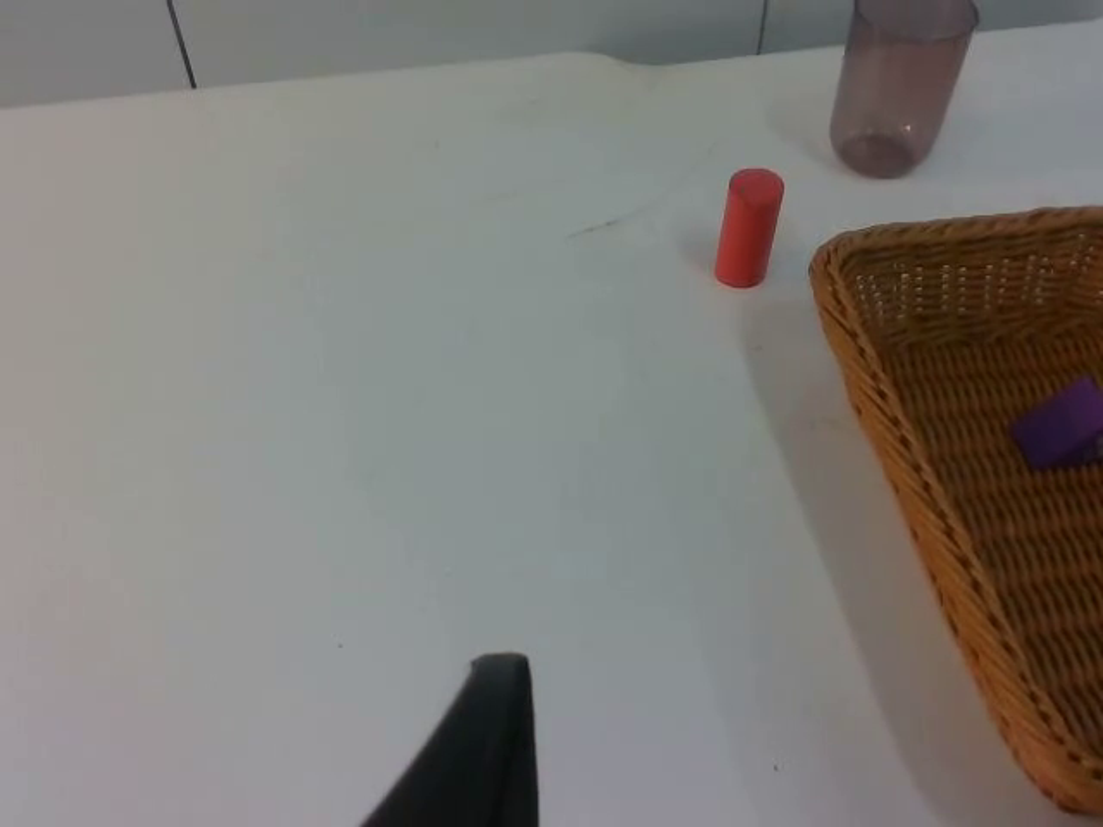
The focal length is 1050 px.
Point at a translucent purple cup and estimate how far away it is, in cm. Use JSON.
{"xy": [905, 43], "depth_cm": 62.2}
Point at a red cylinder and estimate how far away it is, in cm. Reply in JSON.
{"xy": [755, 190], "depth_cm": 57.1}
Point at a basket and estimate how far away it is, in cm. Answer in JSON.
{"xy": [959, 319], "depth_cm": 56.3}
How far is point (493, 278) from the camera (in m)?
0.613
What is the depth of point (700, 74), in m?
0.765
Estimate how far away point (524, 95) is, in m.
0.748
